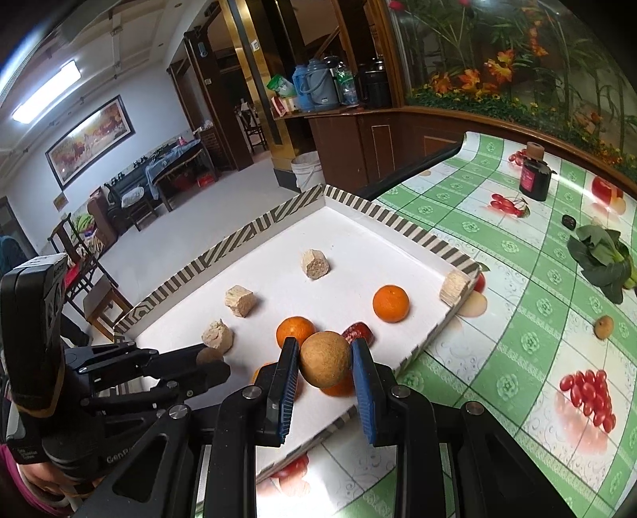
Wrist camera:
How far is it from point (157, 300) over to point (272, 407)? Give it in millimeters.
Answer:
Around 242 mm
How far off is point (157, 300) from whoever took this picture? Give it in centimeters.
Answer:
Around 23.9 cm
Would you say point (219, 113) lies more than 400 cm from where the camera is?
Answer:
No
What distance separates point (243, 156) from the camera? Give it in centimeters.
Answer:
Around 321.0 cm
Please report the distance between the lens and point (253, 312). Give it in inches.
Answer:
Around 9.3 in
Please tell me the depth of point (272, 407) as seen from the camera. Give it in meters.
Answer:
Around 0.073 m
